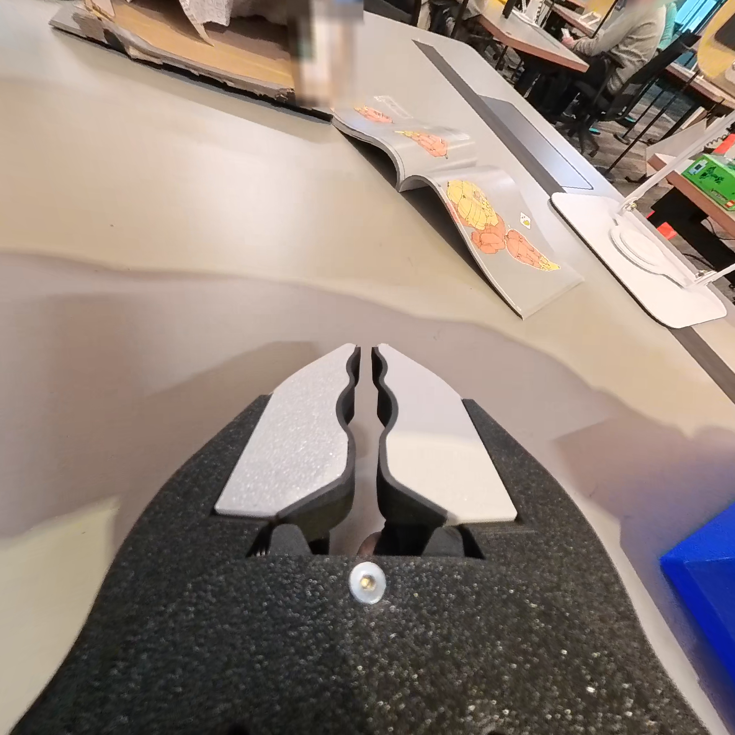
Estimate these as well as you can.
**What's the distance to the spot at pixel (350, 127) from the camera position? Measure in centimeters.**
33.3

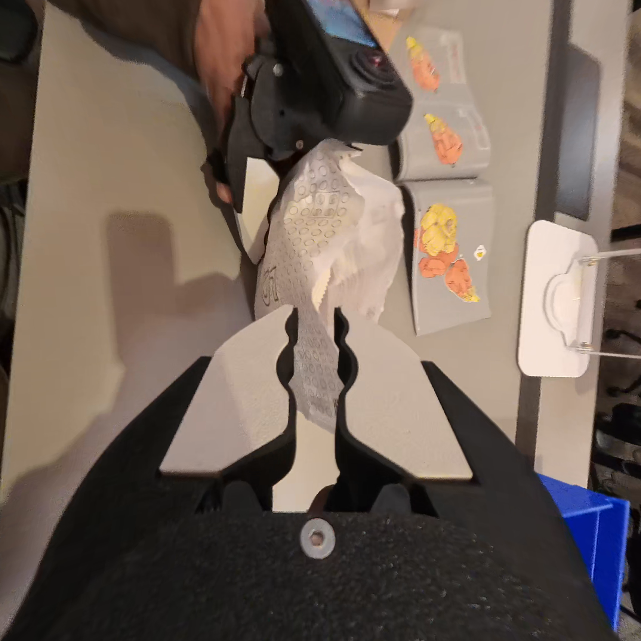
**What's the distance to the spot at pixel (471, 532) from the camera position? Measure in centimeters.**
5.4

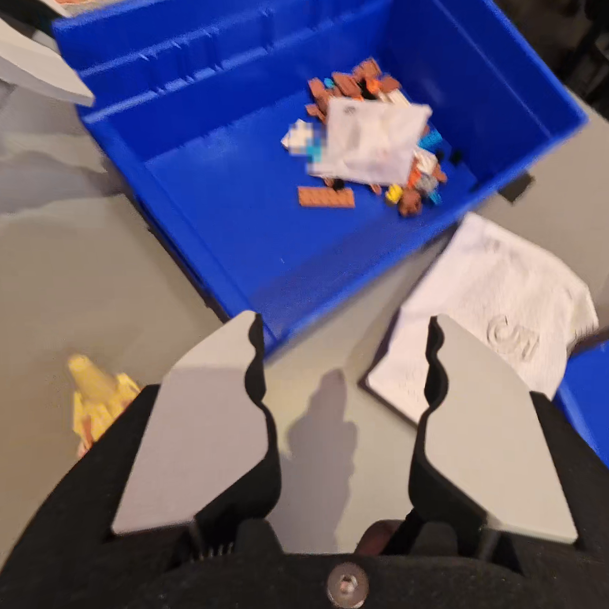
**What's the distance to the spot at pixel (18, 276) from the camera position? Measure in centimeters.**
28.6

